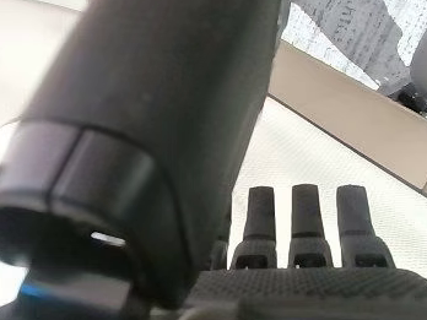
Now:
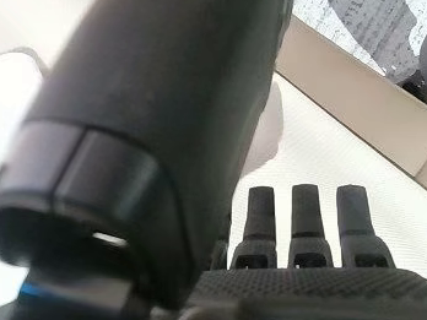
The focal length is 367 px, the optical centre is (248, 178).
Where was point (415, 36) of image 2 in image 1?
[405, 47]
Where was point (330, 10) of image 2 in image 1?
[319, 30]
